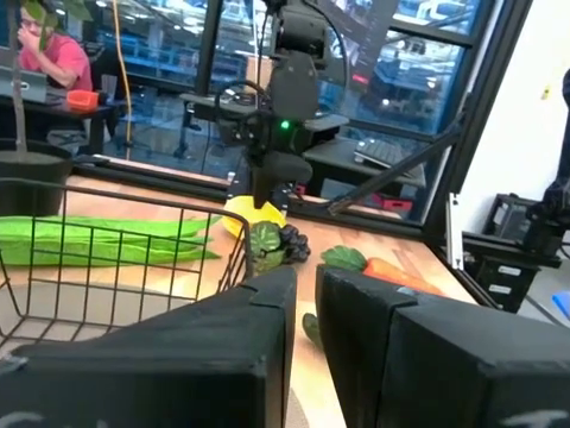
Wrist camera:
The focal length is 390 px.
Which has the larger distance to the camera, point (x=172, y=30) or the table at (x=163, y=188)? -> point (x=172, y=30)
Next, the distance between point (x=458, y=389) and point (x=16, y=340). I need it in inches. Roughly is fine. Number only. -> 15
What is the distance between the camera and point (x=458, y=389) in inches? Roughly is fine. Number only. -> 2
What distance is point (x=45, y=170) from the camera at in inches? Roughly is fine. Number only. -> 19
